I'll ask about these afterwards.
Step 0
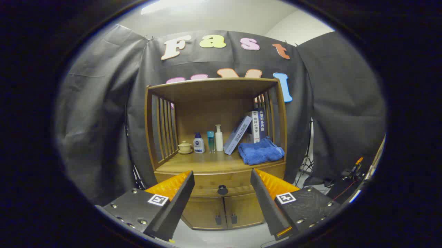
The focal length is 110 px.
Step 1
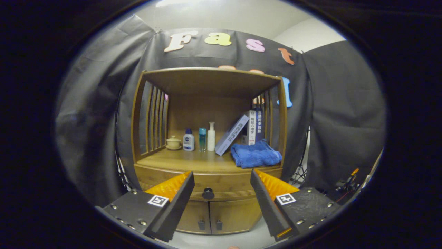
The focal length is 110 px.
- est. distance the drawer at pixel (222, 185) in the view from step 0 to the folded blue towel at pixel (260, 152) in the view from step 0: 8.1 inches
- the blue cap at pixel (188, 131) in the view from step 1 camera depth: 23.0 inches
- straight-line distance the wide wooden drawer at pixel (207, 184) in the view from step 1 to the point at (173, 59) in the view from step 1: 37.3 inches
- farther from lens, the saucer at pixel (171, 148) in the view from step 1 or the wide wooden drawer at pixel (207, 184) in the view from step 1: the saucer
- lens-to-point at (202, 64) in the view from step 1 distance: 27.3 inches
